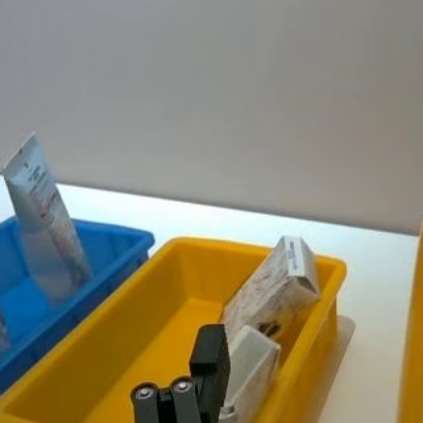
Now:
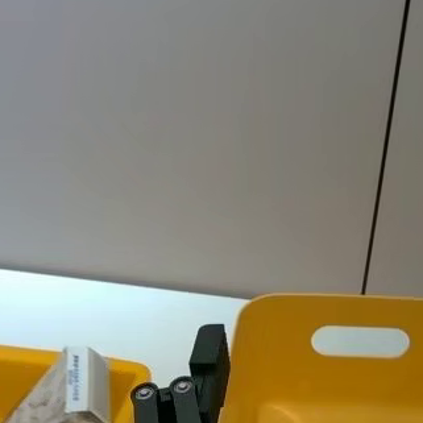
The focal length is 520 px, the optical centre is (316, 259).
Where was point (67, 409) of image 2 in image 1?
[290, 273]
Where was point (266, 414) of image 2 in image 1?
out of view
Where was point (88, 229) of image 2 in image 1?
[282, 169]
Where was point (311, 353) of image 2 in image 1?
out of view
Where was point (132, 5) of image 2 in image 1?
out of view
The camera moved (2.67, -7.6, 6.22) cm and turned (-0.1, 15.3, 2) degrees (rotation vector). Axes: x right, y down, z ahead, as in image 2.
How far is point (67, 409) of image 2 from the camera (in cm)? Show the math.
In image 1: (290, 273)
Lens distortion: small
Without the rotation = (290, 273) rotated by (0.1, -15.3, -2) degrees = (146, 276)
Shift in y = 276 - 409 = -133 px
Pixels from centre = 276 - 259 = 17 px
Depth = (focal length * move down - pixels from centre * move ahead) / shift = (520 * (-7.6) - 17 * 6.22) / (-133) = (-3952 - 105.74) / (-133) = -4057.74 / (-133) = 30.5 cm
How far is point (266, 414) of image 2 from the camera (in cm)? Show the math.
In image 1: out of view, so can't triangulate
Depth: about 44.2 cm
